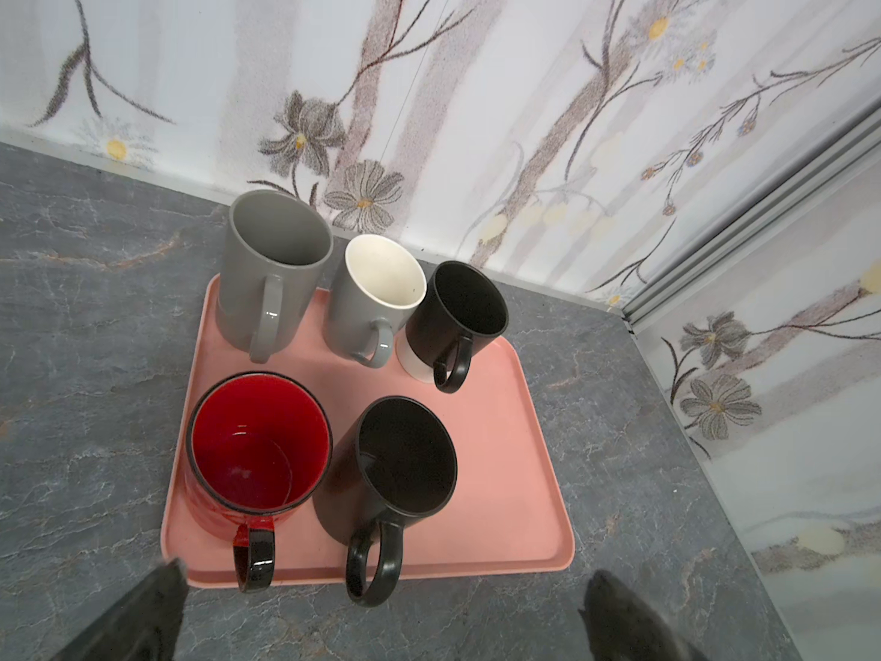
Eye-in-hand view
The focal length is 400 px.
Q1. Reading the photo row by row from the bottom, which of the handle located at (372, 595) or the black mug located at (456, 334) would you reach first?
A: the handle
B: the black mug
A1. A

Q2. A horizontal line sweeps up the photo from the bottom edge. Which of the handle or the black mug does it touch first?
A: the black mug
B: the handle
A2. B

